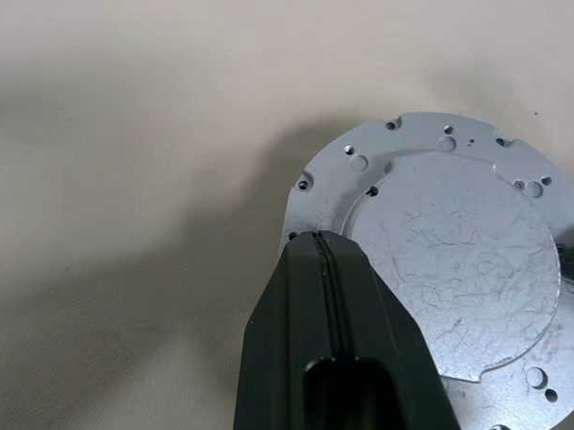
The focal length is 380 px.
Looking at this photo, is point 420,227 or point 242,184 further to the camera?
point 242,184

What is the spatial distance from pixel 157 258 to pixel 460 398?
0.304 feet

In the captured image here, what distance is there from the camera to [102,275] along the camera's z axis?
11.0 cm

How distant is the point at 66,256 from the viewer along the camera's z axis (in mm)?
108

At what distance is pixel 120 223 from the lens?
11.6 centimetres

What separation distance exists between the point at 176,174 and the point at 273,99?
0.177 feet

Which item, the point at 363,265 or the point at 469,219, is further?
the point at 469,219

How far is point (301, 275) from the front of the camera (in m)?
0.070

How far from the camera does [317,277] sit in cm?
6.9

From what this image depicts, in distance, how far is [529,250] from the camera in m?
0.100

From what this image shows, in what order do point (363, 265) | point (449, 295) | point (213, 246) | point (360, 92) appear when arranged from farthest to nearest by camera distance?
point (360, 92), point (213, 246), point (449, 295), point (363, 265)

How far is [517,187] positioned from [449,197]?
1.11 inches

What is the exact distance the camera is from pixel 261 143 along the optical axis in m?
0.146

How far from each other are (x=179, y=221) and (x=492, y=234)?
0.095 metres

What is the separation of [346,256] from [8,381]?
0.092m

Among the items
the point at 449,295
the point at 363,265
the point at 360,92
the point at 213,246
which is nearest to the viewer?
the point at 363,265

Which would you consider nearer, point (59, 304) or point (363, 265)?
point (363, 265)

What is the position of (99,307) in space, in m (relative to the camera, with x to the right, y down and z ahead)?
(-0.054, 0.027, 0.107)

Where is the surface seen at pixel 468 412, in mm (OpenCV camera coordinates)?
(43, 47, 88)

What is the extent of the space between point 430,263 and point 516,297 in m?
0.024

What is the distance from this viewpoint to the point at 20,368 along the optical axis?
0.095 metres

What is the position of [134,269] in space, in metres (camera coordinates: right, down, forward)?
(-0.047, 0.017, 0.114)

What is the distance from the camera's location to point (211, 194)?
0.131m
